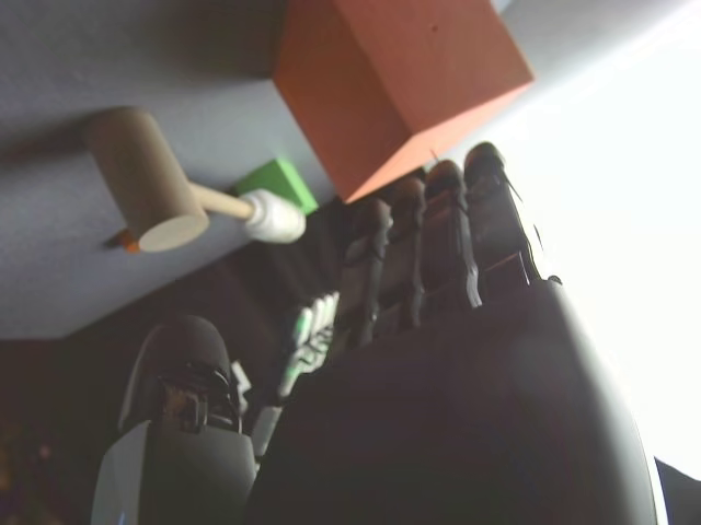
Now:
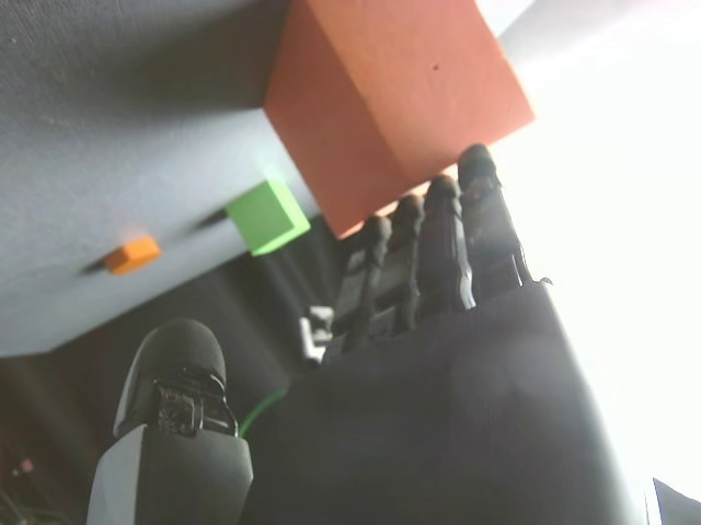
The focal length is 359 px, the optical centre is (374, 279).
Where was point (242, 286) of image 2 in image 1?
[250, 275]
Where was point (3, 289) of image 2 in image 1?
[26, 261]
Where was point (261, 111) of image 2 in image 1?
[270, 81]
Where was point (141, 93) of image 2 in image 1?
[162, 56]
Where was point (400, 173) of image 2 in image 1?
[403, 126]
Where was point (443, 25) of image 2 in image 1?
out of view
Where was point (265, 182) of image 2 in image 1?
[274, 160]
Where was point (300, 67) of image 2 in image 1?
[308, 33]
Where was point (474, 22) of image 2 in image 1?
out of view
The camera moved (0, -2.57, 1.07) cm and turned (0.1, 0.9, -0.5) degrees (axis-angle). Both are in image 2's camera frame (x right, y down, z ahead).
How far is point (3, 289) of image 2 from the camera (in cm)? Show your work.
Same point in image 1: (26, 261)
Lens distortion: too large to triangulate
Depth by eye ~ 28.7 cm
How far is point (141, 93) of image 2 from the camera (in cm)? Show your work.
Same point in image 1: (162, 56)
Lens distortion: small
Corrected for the turn = (162, 56) rotated by (-0.1, -0.9, 0.5) degrees = (157, 53)
Shift in y = 53 - 93 = -40 px
Pixels from centre = 53 - 279 = -226 px
Depth = (focal length * move down - pixels from centre * move ahead) / shift = (359 * (-2.57) - (-226) * 1.07) / (-40) = (-922.63 - (-241.82)) / (-40) = -680.81 / (-40) = 17.0 cm
